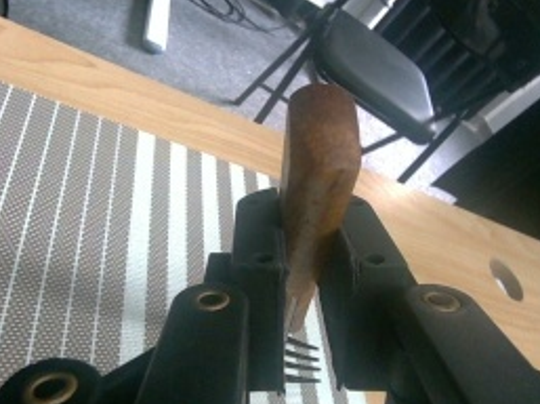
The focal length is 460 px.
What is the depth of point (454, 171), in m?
1.574
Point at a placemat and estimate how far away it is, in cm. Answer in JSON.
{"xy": [19, 221], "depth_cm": 21.7}
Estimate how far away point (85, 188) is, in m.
0.248
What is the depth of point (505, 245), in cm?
51.9
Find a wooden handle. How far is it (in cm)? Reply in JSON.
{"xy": [322, 148], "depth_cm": 7.8}
